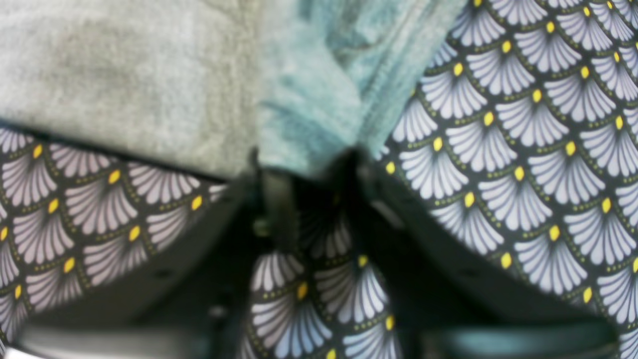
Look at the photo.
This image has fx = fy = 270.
Question: Find the depth of the surface at (251,39). [cm] A rough figure will do.
Answer: around 12cm

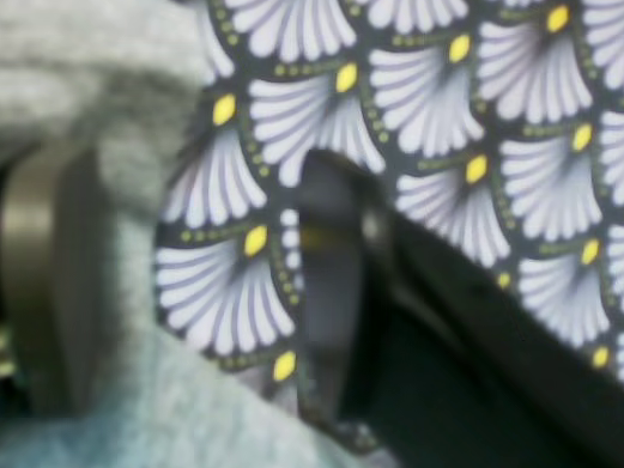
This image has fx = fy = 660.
Question: Find the depth of the surface at (41,332). [cm] A rough figure will do.
Answer: around 8cm

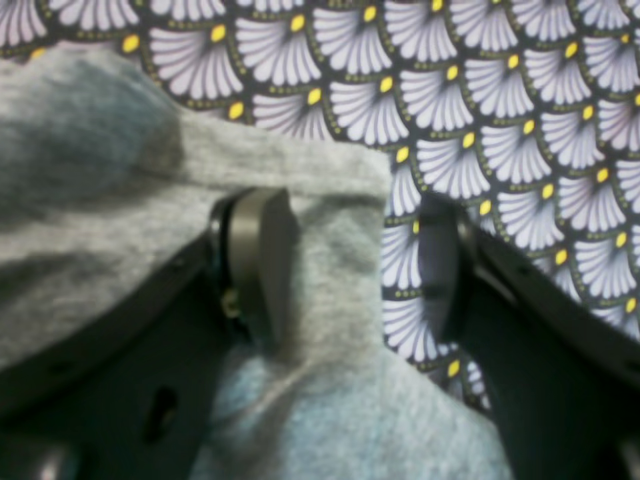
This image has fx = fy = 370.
Question: Find the depth of the surface at (421,459). [cm] A rough figure will do.
Answer: around 11cm

